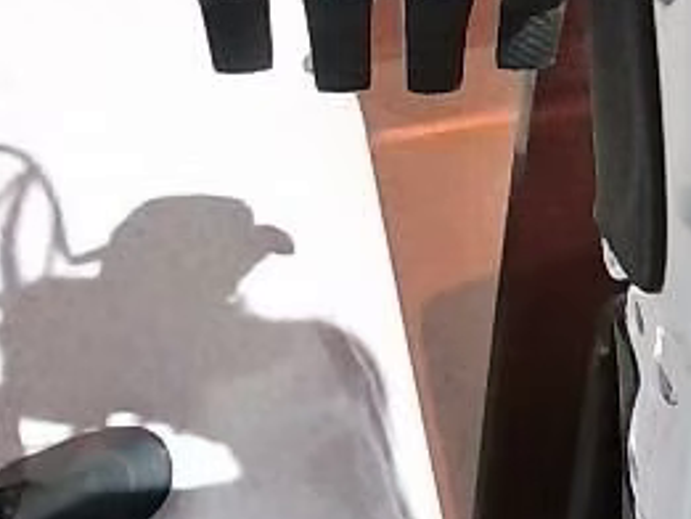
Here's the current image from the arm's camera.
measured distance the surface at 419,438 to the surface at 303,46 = 28.9 cm
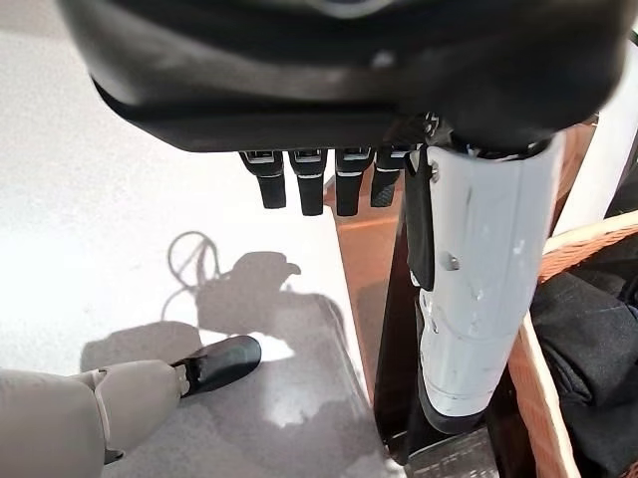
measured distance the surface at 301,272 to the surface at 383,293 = 15.7 cm
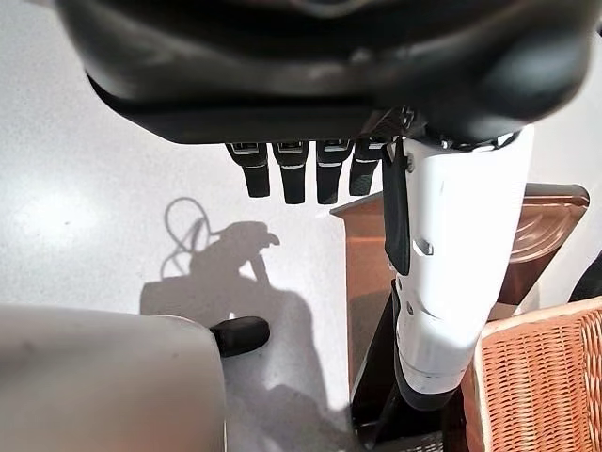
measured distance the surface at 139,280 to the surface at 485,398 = 55.5 cm
